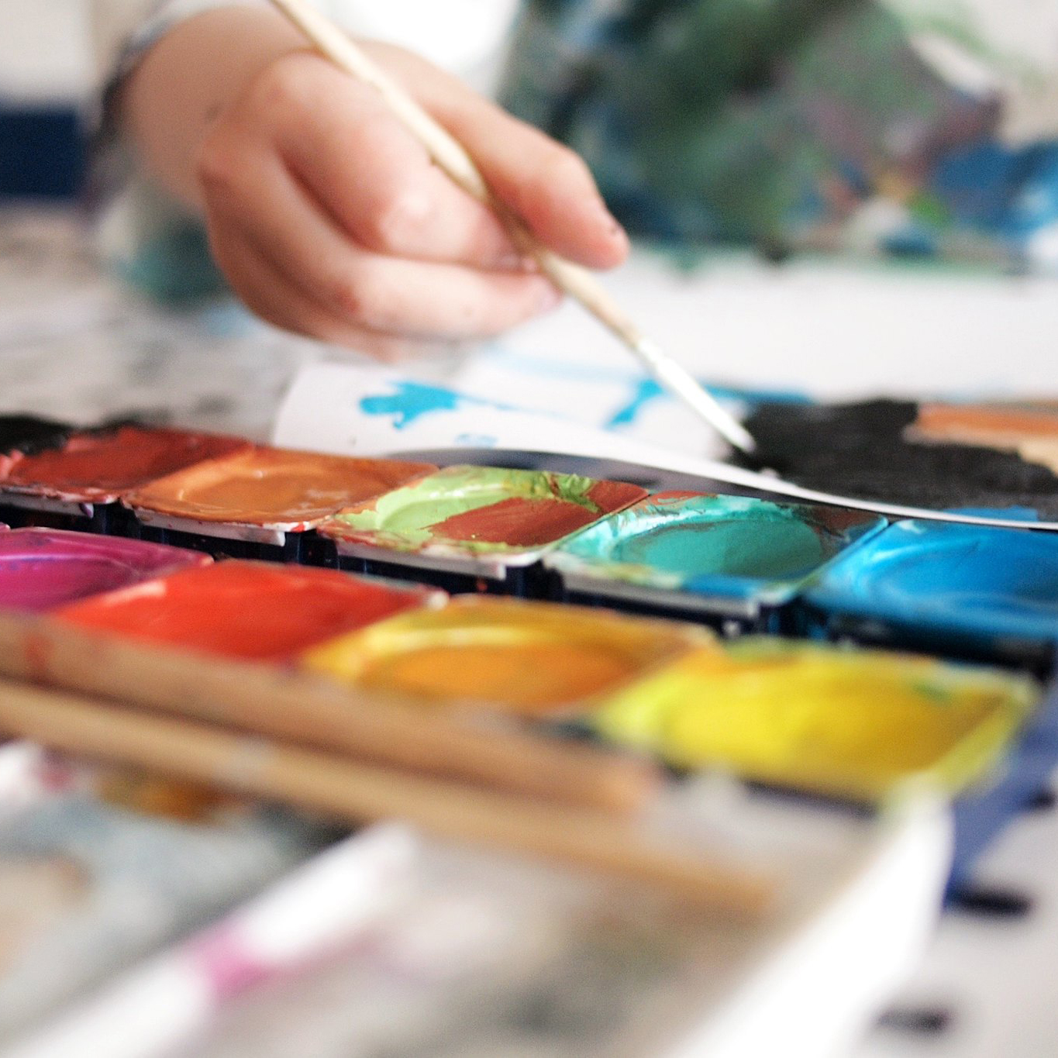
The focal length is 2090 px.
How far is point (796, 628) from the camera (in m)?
0.20
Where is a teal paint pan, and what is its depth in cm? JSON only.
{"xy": [709, 553], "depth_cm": 22.5}
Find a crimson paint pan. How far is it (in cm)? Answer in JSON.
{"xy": [246, 609], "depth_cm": 20.5}
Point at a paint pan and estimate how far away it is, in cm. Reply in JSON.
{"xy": [823, 716], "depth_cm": 18.1}
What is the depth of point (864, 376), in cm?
31.0
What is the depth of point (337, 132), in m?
0.27
